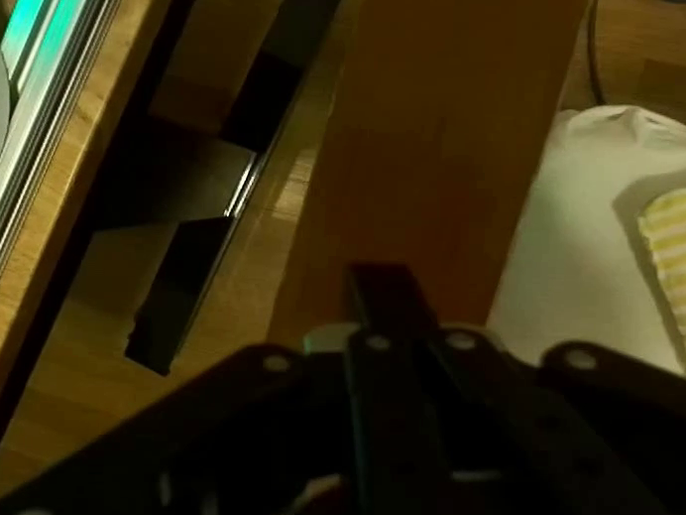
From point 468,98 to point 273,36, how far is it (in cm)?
98.3

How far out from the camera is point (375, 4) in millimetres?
214

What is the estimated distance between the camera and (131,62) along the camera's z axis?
0.43m

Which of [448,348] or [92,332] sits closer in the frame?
[448,348]

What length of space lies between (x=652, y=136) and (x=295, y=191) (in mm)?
823

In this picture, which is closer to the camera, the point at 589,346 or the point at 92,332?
the point at 589,346

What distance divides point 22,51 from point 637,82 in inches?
42.41

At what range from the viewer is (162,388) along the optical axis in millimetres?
1202

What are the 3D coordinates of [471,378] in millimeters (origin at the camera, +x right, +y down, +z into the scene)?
(20, 19, 119)

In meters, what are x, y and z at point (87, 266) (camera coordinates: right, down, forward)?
(-0.428, 0.016, 1.180)

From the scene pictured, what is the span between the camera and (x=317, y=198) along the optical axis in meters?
0.22

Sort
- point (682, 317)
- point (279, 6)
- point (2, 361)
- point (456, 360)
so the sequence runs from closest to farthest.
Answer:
point (456, 360) < point (682, 317) < point (2, 361) < point (279, 6)

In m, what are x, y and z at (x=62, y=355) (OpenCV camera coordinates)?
(-0.477, 0.169, 1.201)

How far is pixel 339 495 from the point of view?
0.10 metres

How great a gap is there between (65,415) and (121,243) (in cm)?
31.7

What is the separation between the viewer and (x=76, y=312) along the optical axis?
1190 mm

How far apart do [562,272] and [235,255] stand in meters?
0.87

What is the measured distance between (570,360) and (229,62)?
1104 millimetres

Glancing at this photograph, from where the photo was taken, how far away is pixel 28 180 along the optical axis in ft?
1.39

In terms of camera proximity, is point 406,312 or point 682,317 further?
point 682,317

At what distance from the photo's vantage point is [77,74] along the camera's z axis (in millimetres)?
417

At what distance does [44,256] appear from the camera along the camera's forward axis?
1.449 feet

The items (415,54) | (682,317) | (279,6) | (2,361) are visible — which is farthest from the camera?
(279,6)
